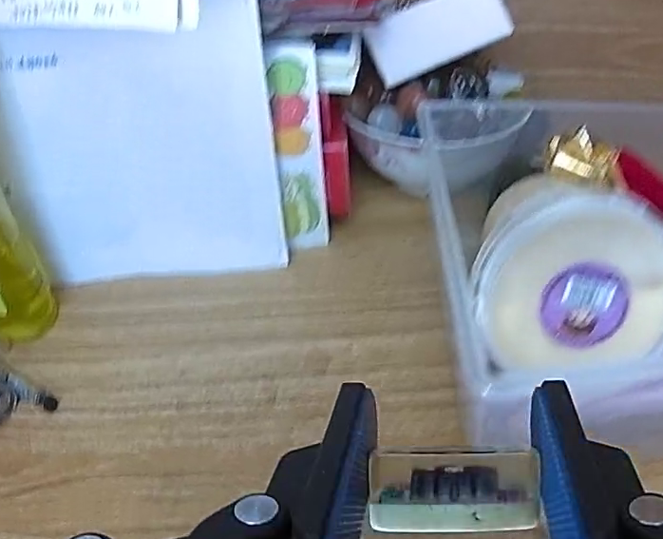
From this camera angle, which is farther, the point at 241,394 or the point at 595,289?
the point at 241,394

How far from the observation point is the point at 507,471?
0.351 ft

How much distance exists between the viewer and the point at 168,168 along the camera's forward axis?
10.27 inches

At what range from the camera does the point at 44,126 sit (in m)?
0.245

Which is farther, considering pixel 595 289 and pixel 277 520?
pixel 595 289

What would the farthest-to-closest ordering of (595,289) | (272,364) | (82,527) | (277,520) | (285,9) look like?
(272,364) > (285,9) > (82,527) > (595,289) > (277,520)

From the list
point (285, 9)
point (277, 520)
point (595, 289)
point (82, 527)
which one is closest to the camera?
point (277, 520)

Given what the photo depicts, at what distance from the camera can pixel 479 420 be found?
0.166 meters

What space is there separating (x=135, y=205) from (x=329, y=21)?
0.411 feet

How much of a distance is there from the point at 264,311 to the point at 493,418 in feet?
0.461

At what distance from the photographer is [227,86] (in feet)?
0.767

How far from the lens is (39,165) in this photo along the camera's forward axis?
0.258 meters

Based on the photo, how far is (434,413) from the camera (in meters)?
0.226

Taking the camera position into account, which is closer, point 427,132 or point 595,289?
point 595,289

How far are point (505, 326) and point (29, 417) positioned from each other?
0.694ft

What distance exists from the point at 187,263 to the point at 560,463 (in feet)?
0.794

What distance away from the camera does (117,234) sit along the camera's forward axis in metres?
0.285

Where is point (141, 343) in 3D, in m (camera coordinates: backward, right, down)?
(-0.267, -0.092, 0.035)

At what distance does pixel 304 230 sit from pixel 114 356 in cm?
11.5

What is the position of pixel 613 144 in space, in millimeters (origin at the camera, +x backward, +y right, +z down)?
(-265, 140, -64)

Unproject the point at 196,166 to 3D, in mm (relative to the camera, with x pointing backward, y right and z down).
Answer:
(-261, -63, -46)

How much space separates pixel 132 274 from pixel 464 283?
19.6 centimetres

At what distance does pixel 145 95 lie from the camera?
0.774 ft
